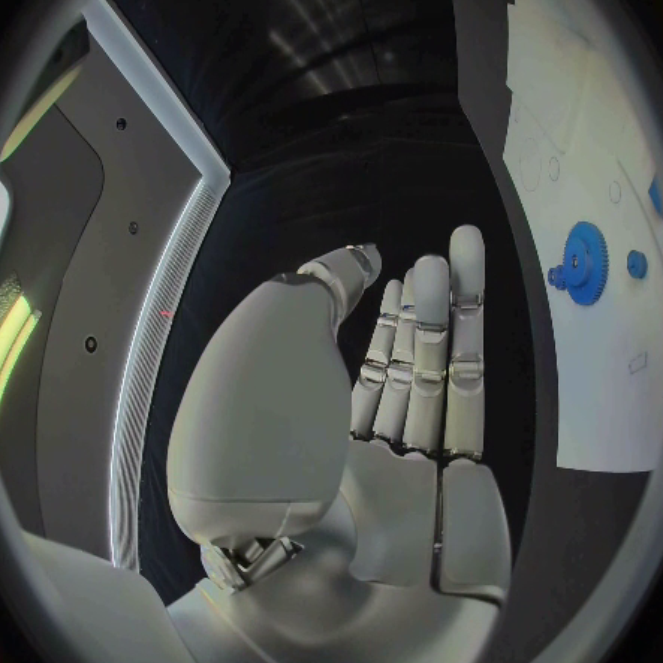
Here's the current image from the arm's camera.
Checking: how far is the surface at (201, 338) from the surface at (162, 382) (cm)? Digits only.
49.6
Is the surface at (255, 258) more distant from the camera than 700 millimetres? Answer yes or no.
yes
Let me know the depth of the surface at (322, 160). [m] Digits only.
0.983
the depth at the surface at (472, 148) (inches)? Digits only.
25.8
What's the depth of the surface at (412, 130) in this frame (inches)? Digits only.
31.6
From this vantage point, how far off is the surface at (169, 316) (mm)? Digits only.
1182
